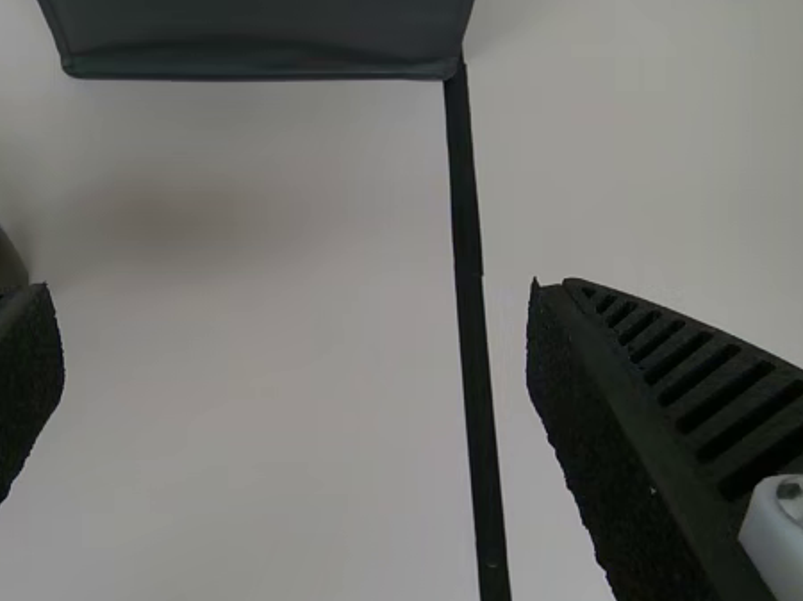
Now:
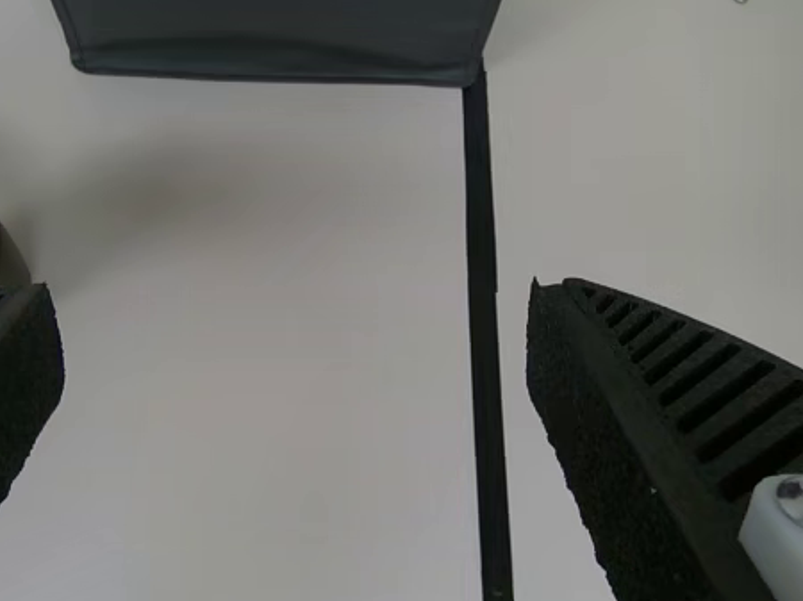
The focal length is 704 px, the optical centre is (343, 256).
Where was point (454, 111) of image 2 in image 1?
[435, 104]
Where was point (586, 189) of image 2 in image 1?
[566, 175]
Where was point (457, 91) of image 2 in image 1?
[438, 84]
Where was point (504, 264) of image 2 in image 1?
[489, 249]
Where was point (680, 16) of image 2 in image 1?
[653, 6]
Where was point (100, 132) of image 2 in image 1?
[92, 135]
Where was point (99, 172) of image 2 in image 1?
[91, 172]
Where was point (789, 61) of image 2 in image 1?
[760, 46]
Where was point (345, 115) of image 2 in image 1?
[330, 110]
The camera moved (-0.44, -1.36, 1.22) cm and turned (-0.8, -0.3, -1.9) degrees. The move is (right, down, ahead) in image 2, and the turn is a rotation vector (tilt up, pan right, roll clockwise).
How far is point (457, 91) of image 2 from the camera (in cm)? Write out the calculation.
Same point in image 1: (438, 84)
Lens distortion: small
Without the rotation = (438, 84) rotated by (0.8, 0.3, 1.9) degrees = (448, 77)
Parallax in y = 77 - 91 = -14 px
Pixels from centre = 77 - 256 = -179 px
Depth = (focal length * move down - pixels from centre * move ahead) / parallax = (704 * (-1.36) - (-179) * 1.22) / (-14) = (-957.44 - (-218.38)) / (-14) = -739.06 / (-14) = 52.8 cm
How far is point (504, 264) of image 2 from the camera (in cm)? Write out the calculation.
Same point in image 1: (489, 249)
Lens distortion: small
Without the rotation = (489, 249) rotated by (0.8, 0.3, 1.9) degrees = (493, 244)
Parallax in y = 244 - 264 = -20 px
Pixels from centre = 244 - 256 = -12 px
Depth = (focal length * move down - pixels from centre * move ahead) / parallax = (704 * (-1.36) - (-12) * 1.22) / (-20) = (-957.44 - (-14.64)) / (-20) = -942.8 / (-20) = 47.1 cm
